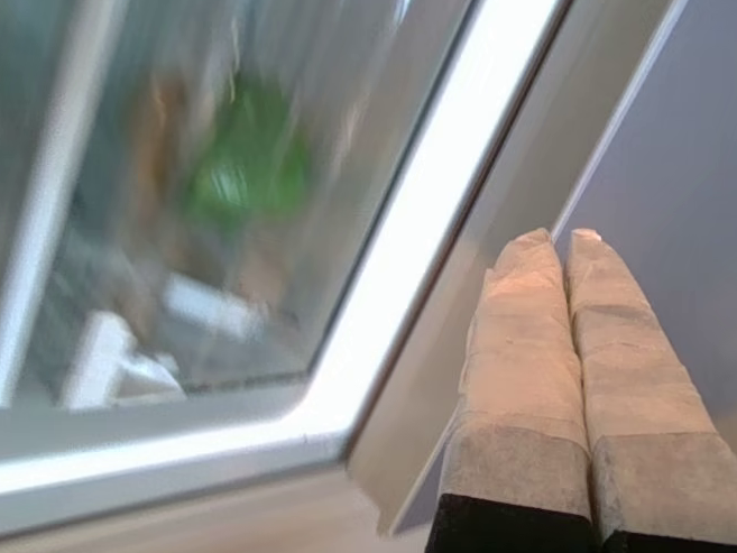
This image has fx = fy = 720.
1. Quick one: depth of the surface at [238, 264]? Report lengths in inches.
About 16.9 in
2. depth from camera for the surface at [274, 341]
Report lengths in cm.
About 46.6 cm
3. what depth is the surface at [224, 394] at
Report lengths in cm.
About 46.2 cm
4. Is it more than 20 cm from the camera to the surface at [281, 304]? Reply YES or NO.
YES
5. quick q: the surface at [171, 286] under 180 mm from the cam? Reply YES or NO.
NO
